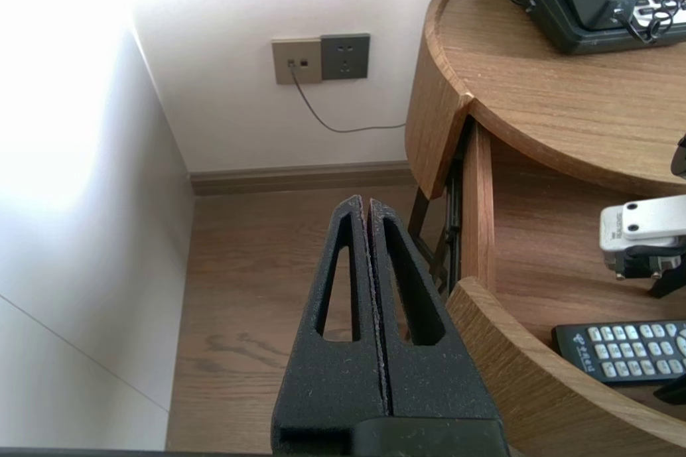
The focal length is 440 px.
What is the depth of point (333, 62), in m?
0.778
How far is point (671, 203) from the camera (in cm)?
25.9
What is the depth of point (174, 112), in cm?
84.5
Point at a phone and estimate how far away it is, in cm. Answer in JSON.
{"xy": [596, 17], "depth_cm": 39.7}
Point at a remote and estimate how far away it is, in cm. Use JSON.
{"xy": [628, 352], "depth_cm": 34.6}
